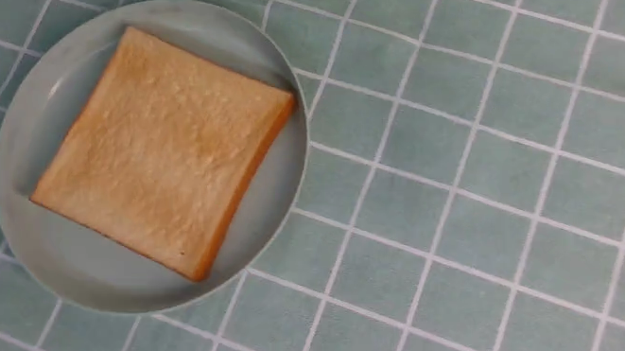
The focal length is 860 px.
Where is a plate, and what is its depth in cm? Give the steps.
Position in the image: (110, 280)
Opposite edges: (32, 274), (268, 38)
Size in the image = √((268 - 32)² + (274 - 38)²) = 334 px
Real size ≈ 19.5 cm
Depth = focal length · real size / size in the image = 860 · 19.5 / 334 = 50.2 cm
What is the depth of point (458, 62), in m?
0.530
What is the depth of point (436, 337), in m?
0.470
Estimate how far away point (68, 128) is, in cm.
54.1
